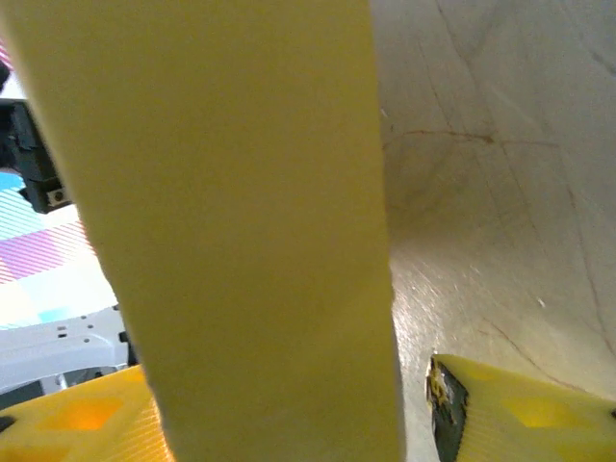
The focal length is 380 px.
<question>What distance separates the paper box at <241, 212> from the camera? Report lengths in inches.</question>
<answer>2.0 inches from the camera.</answer>
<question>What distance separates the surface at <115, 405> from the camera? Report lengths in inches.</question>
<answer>2.7 inches from the camera.</answer>
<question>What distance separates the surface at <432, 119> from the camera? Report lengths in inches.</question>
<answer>3.5 inches from the camera.</answer>
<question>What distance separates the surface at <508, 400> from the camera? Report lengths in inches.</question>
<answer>2.7 inches from the camera.</answer>
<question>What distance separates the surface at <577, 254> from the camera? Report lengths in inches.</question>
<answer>2.6 inches from the camera.</answer>
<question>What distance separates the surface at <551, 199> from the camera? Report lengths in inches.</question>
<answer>2.7 inches from the camera.</answer>
